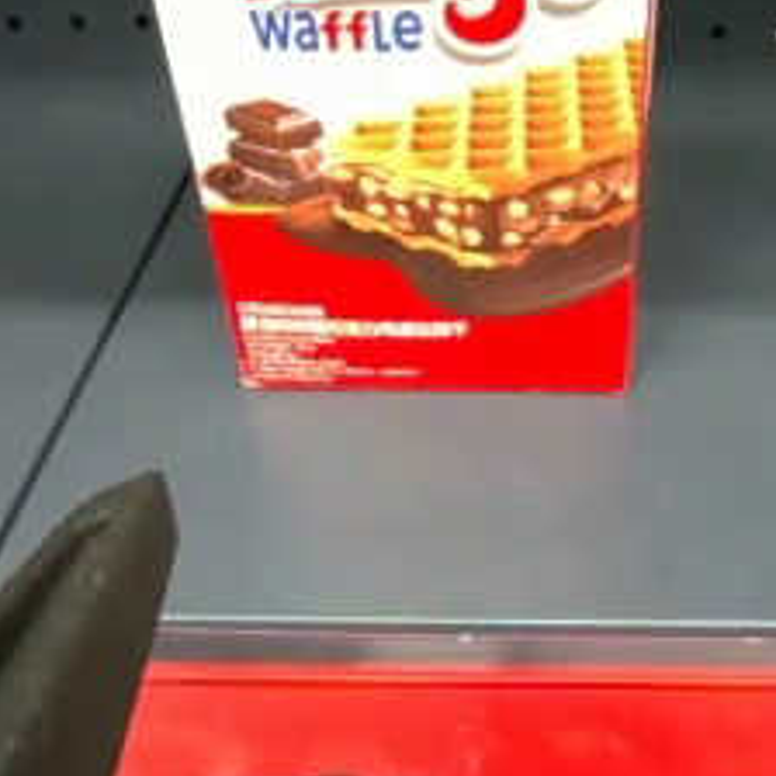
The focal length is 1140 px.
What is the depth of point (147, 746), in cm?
23.3
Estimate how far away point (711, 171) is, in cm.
38.3
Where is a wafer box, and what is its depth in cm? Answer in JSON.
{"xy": [407, 60], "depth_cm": 22.9}
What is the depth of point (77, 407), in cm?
28.5
